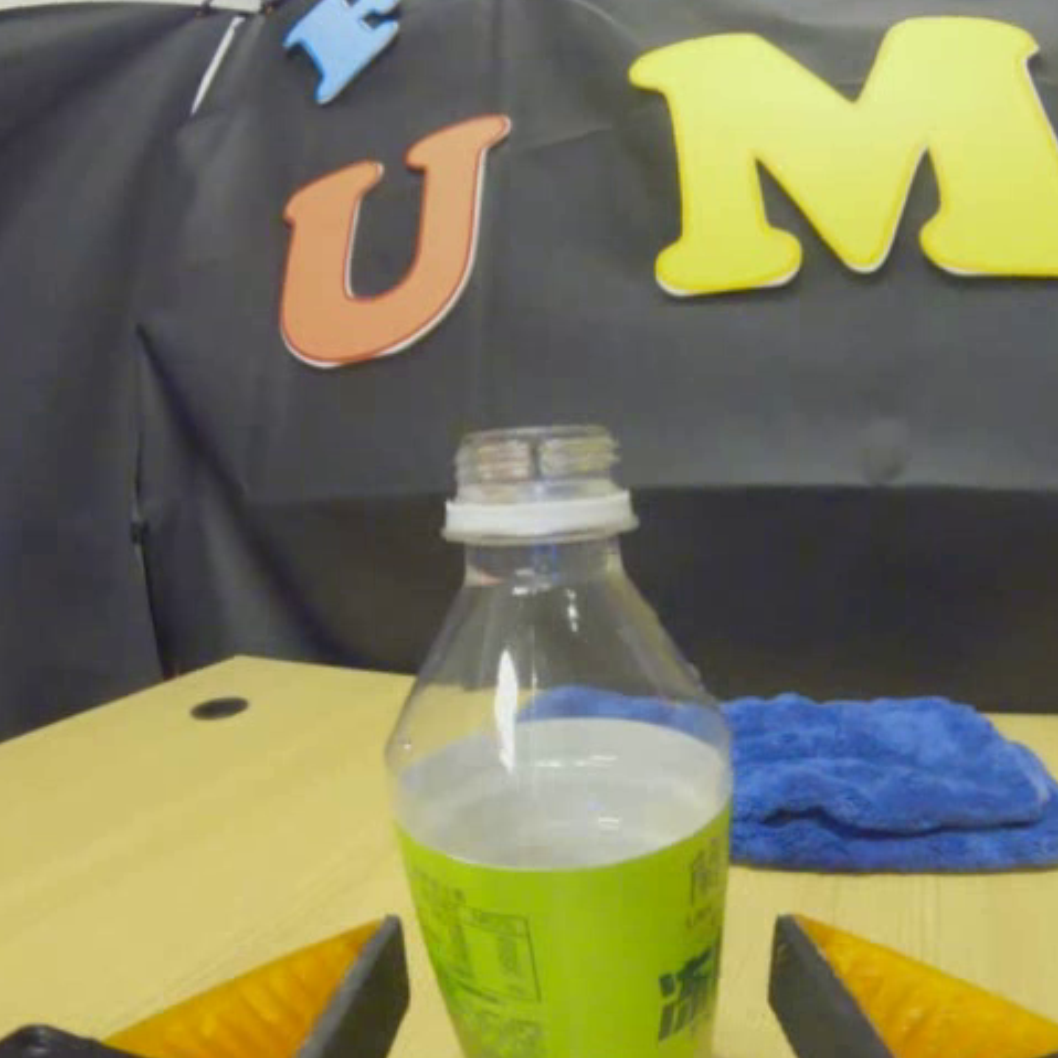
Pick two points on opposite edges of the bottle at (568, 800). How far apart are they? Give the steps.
Real span ≈ 5.2 cm
Edges: (394, 800), (729, 800)
Apparent span = 729 − 394 = 335 px
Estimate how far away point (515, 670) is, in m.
0.103
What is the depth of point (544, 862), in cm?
9.5
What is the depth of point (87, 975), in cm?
22.1
